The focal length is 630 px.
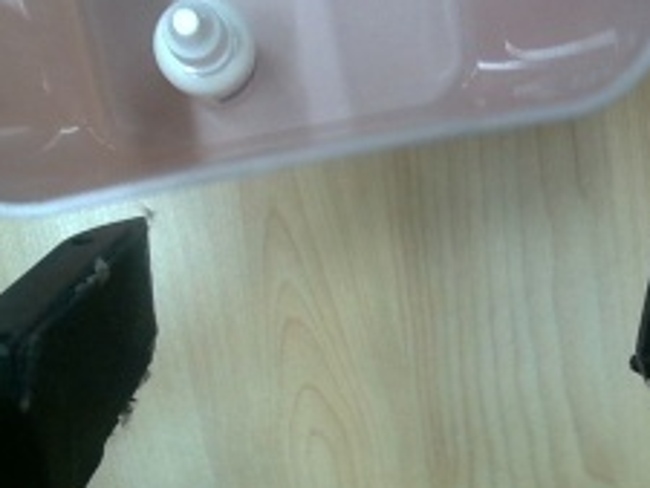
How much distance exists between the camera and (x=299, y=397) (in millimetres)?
269

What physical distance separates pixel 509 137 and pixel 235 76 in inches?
4.44

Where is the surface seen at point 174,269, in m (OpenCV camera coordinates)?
(-0.060, 0.010, 0.255)

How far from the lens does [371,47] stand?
0.242 metres

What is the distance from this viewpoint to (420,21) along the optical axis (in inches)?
9.48

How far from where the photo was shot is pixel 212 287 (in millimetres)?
257

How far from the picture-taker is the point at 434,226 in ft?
0.848

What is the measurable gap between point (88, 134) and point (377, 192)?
11.4 cm

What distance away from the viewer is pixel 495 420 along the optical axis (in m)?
0.277

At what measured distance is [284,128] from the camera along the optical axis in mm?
246

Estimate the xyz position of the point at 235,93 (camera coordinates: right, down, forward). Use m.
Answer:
(-0.034, -0.057, 0.239)

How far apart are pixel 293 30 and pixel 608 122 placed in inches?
5.27

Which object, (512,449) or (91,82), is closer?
(91,82)

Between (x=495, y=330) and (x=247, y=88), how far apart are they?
144 millimetres

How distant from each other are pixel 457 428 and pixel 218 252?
12.9 centimetres

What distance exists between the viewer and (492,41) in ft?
0.794

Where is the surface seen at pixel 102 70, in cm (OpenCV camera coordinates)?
(-8.4, -6.6, 23.7)

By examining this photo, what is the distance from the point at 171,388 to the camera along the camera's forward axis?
0.867ft

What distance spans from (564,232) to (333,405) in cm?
12.2
